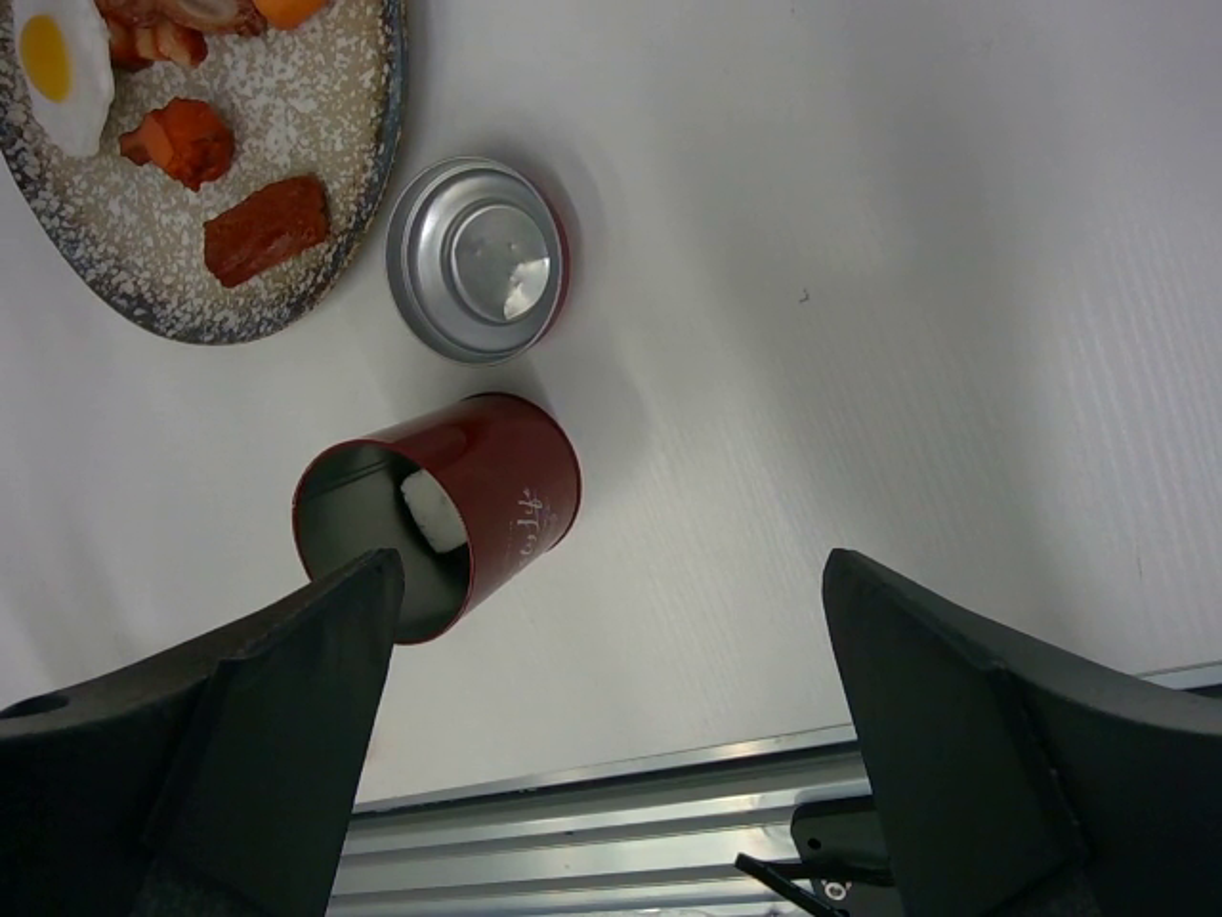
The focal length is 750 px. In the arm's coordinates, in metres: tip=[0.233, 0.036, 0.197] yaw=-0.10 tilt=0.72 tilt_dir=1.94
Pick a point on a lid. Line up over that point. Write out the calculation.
Lid: pixel (478, 266)
Where the gripper would land: (779, 413)
Gap right in the picture ≈ -0.142 m
Gap up in the picture ≈ 0.062 m
Picture right, in the arm's axes = (cos(yaw), sin(yaw)) = (cos(-0.10), sin(-0.10)) = (0.995, -0.100)
Picture up, in the arm's axes = (-sin(yaw), cos(yaw)) = (0.100, 0.995)
Move = gap right × picture right + gap up × picture up = -0.142 × (0.995, -0.100) + 0.062 × (0.100, 0.995) = (-0.135, 0.076) m
New position = tip + move = (0.233, 0.036) + (-0.135, 0.076) = (0.098, 0.112) m
Distance to move = √((-0.135)² + 0.076²) = 0.155 m
Lined up to begin with (within 0.02 m)? 0.155 ≥ 0.02, so no
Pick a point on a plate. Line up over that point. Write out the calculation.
Plate: pixel (308, 96)
Where the gripper would land: (779, 413)
Gap right in the picture ≈ -0.223 m
Gap up in the picture ≈ 0.141 m
Picture right, in the arm's axes = (cos(yaw), sin(yaw)) = (cos(-0.10), sin(-0.10)) = (0.995, -0.100)
Picture up, in the arm's axes = (-sin(yaw), cos(yaw)) = (0.100, 0.995)
Move = gap right × picture right + gap up × picture up = -0.223 × (0.995, -0.100) + 0.141 × (0.100, 0.995) = (-0.208, 0.163) m
New position = tip + move = (0.233, 0.036) + (-0.208, 0.163) = (0.025, 0.199) m
Distance to move = √((-0.208)² + 0.163²) = 0.264 m
Lined up to begin with (within 0.02 m)? 0.264 ≥ 0.02, so no
